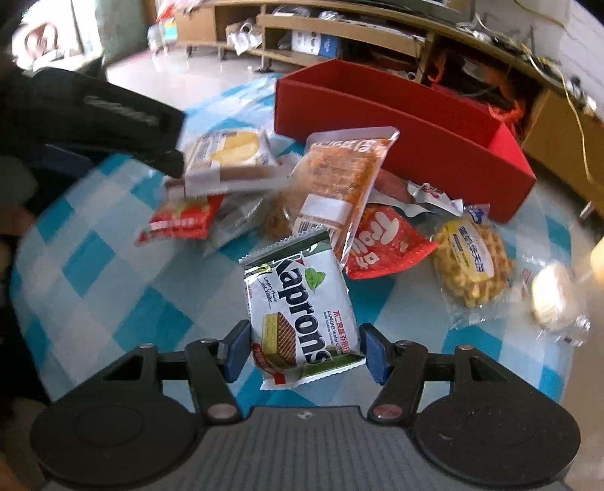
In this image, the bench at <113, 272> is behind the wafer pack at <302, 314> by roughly 8.2cm.
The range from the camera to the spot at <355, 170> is 20.5cm.
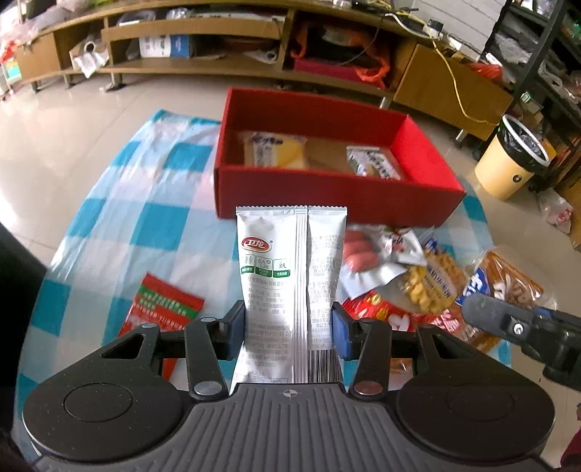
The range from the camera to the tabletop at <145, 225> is 25.9cm.
